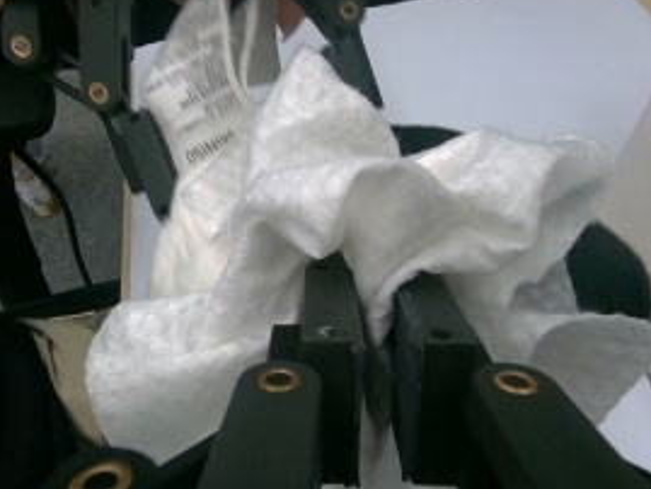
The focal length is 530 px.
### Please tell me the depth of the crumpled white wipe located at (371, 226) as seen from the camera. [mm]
93 mm

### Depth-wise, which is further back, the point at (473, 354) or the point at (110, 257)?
The point at (110, 257)

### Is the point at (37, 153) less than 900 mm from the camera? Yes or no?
No

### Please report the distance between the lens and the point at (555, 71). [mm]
478 mm

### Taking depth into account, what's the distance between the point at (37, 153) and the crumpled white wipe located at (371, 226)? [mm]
1542 mm

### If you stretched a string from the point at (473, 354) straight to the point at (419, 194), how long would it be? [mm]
29 mm

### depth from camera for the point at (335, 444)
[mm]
76 mm

